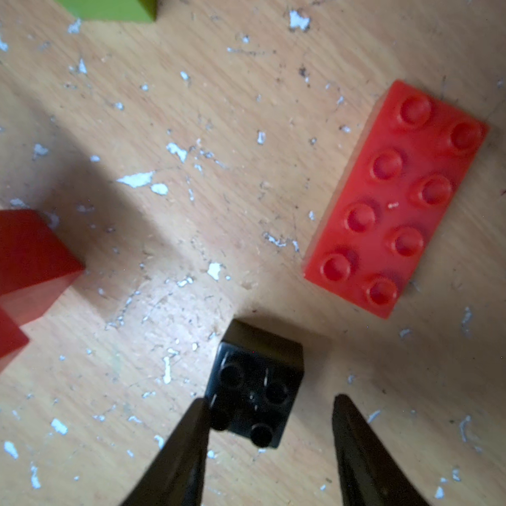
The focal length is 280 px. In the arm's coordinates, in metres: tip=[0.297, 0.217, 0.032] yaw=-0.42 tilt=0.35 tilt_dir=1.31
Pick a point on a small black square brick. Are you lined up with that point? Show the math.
Small black square brick: at (257, 386)
Going straight down, the gripper lands at: (265, 409)
Offset right in the image ≈ -0.002 m
Offset up in the image ≈ 0.008 m
Image right, in the arm's axes = (cos(yaw), sin(yaw)) = (cos(-0.42), sin(-0.42)) = (0.913, -0.408)
Image up, in the arm's axes = (-sin(yaw), cos(yaw)) = (0.408, 0.913)
Move = offset right · image right + offset up · image up = -0.002 · (0.913, -0.408) + 0.008 · (0.408, 0.913) = (0.001, 0.008) m
Target = tip + move = (0.297, 0.217) + (0.001, 0.008) = (0.298, 0.225) m
Length of the move = √(0.001² + 0.008²) = 0.008 m
Lined up (within 0.02 m)? 0.008 < 0.02, so yes
